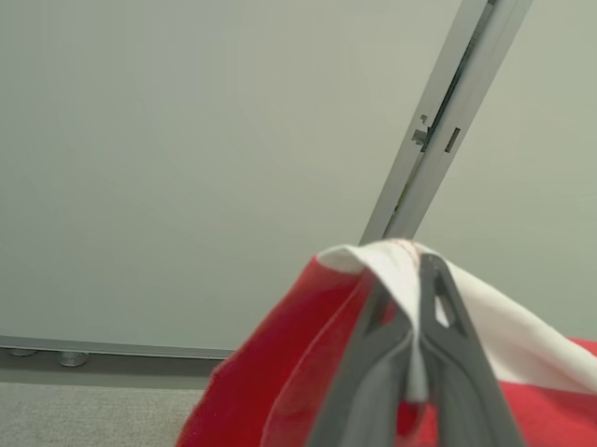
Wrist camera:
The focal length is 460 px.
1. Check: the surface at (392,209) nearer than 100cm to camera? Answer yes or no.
Yes
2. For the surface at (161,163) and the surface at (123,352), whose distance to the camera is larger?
The surface at (123,352), it's more distant.
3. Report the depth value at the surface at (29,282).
Depth: 62.4cm.
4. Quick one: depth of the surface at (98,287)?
I'd estimate 63.9cm.
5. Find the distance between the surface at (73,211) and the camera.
58.2cm or so.
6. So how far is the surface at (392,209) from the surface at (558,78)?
Somewhere around 28.1cm.
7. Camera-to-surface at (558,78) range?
It's roughly 54.7cm from the lens.
